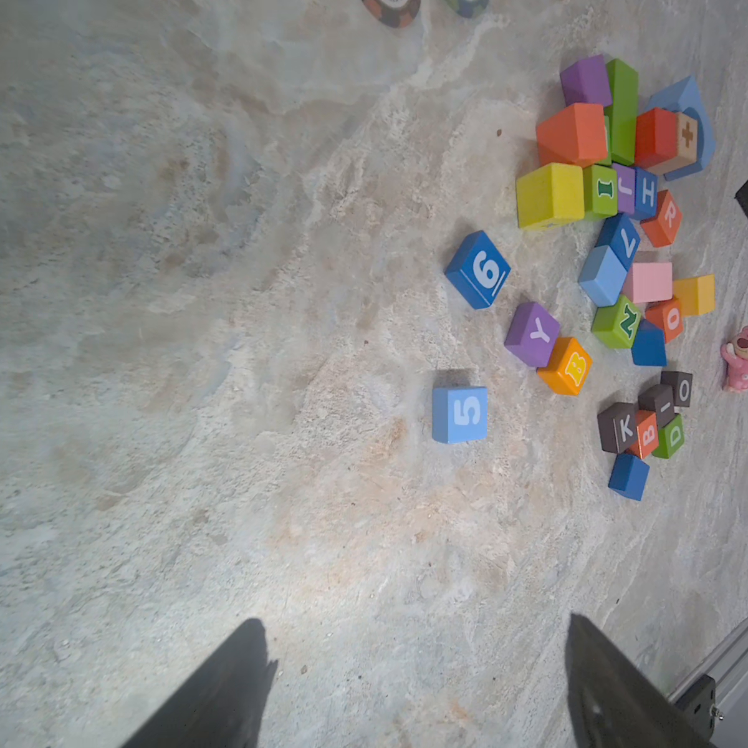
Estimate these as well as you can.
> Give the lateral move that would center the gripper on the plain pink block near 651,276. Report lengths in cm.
18.5 cm right
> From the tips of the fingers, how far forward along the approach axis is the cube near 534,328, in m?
about 0.192 m
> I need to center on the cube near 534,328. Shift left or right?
right
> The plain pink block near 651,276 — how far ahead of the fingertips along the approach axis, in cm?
about 27.6 cm
